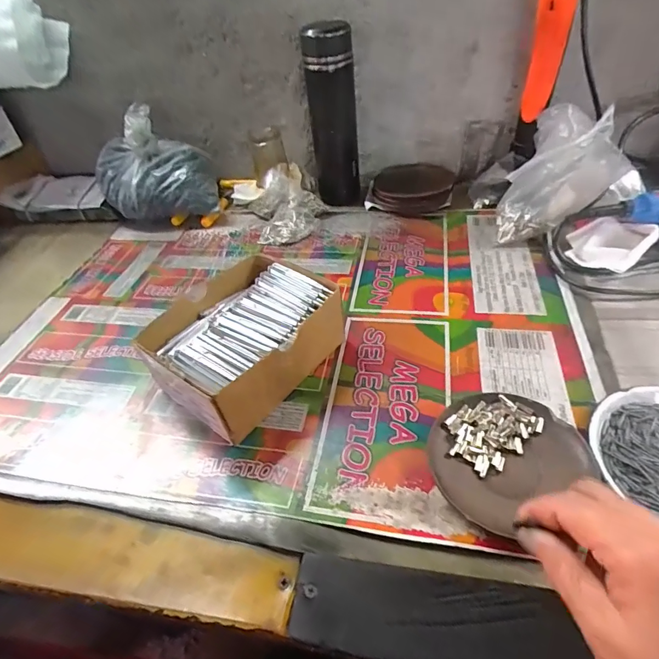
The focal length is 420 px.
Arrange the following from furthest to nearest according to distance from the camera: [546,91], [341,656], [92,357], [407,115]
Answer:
[407,115] > [546,91] > [92,357] > [341,656]

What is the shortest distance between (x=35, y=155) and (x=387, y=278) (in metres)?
0.641

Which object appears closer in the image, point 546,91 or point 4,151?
point 546,91

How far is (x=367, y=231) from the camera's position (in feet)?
1.912

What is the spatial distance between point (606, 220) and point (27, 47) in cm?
76.6

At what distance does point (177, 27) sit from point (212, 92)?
8.8 centimetres

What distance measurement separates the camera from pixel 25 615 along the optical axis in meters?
0.681

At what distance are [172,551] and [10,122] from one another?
27.92 inches

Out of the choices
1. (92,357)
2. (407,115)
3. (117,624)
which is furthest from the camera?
(117,624)

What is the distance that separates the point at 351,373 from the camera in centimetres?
40.3

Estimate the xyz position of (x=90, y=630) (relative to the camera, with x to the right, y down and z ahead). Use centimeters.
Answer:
(-41.1, 51.8, 71.4)

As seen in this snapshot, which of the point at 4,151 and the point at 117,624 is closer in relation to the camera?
the point at 4,151

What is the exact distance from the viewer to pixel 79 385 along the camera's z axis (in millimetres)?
423

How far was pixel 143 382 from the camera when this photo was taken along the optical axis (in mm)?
412

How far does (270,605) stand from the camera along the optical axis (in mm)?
270

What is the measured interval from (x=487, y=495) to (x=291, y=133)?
574 millimetres

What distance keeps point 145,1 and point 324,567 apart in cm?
72.2

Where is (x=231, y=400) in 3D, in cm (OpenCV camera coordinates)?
(-7.7, 5.6, 32.5)

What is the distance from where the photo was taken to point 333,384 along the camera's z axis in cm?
39.6

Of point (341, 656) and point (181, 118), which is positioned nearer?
point (341, 656)

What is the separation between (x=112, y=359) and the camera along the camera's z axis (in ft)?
1.435

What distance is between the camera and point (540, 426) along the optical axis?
32.9 centimetres

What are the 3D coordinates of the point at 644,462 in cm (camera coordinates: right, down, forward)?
(23.2, 9.8, 30.6)
